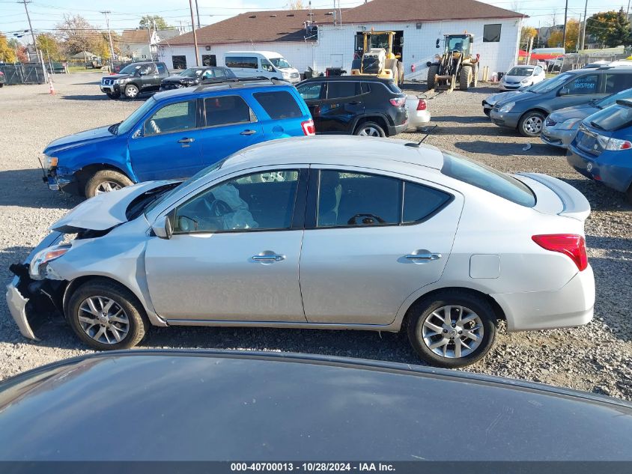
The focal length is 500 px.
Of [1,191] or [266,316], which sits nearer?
[266,316]

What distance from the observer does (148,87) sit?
26.4 metres

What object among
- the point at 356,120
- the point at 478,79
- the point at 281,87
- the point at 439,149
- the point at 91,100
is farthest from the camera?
the point at 478,79

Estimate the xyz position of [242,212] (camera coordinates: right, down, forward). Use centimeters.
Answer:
(-56, -19, 384)

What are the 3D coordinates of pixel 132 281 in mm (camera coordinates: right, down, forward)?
(-1418, 348, 3880)

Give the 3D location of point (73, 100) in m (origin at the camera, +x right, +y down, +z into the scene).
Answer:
(-12.57, -7.05, 25.92)

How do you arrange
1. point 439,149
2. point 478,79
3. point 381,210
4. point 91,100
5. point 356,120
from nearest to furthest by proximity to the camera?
1. point 381,210
2. point 439,149
3. point 356,120
4. point 91,100
5. point 478,79

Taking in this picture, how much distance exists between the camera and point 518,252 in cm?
345

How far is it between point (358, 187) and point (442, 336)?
1.29 metres

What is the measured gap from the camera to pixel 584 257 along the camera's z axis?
355 cm

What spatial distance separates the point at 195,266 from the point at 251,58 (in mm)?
27672

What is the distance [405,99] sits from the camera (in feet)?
39.4

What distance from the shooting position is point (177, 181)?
5.18 metres

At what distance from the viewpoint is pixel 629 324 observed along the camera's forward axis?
14.4 feet

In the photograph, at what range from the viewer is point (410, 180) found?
3.59 meters

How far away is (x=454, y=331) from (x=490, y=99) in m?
13.2

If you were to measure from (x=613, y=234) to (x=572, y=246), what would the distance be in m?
3.57

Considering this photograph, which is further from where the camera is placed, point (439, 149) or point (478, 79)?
point (478, 79)

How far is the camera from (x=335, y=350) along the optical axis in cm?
414

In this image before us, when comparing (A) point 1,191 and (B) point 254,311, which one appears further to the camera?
(A) point 1,191

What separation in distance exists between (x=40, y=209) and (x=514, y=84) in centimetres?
2355

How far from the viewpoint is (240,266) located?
367 cm

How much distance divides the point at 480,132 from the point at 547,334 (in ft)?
35.4
